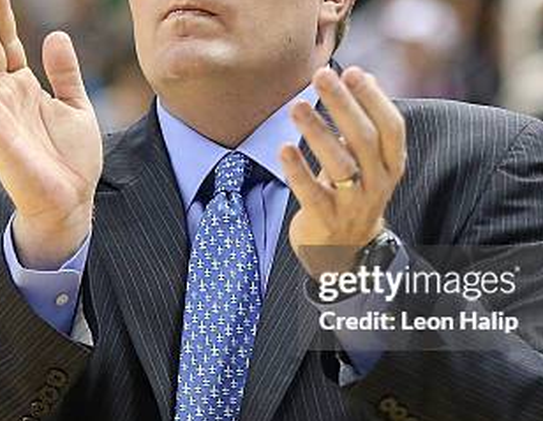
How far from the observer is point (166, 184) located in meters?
5.14

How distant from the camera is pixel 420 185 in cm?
490

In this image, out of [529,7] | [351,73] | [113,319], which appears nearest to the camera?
[351,73]

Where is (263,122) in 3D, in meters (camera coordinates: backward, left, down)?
(-5.18, 0.01, -0.11)

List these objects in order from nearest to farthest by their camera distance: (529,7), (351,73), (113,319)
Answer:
(351,73) → (113,319) → (529,7)

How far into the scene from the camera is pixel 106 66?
17624 millimetres

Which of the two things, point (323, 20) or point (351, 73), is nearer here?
point (351, 73)

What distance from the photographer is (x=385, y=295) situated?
428cm

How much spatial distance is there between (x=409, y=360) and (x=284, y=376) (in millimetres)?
402

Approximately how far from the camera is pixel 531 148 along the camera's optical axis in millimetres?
4908

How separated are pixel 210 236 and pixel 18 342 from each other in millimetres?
493

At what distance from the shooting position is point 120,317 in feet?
16.2

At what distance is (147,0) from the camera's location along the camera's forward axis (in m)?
5.14

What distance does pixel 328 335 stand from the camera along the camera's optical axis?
4.46 meters

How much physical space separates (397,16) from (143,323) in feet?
42.4

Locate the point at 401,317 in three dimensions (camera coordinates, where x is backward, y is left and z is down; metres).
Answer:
(-4.32, -0.14, 0.12)

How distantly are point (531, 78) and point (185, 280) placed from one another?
12.3 meters

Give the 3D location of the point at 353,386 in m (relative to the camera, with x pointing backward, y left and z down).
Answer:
(-4.34, -0.09, 0.19)

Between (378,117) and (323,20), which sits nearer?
(378,117)

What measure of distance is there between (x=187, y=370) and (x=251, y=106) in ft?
1.61

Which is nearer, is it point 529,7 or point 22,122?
point 22,122

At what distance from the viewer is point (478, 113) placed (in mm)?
5012

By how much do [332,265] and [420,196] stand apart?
23.9 inches
